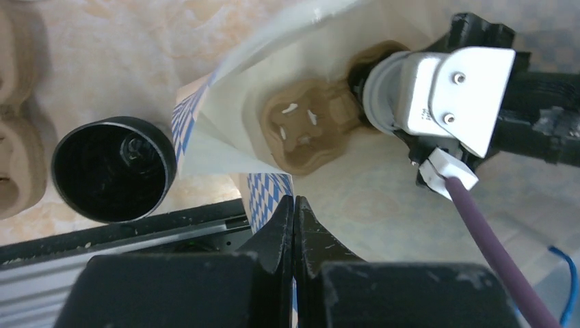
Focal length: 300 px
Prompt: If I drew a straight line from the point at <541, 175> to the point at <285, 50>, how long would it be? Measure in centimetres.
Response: 48.1 centimetres

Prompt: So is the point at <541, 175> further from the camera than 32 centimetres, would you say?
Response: yes

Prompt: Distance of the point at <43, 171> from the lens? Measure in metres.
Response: 0.303 metres

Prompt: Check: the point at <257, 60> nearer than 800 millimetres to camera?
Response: yes

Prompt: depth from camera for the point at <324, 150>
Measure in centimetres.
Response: 39.3 centimetres

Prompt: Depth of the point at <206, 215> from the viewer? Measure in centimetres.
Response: 41.0 centimetres

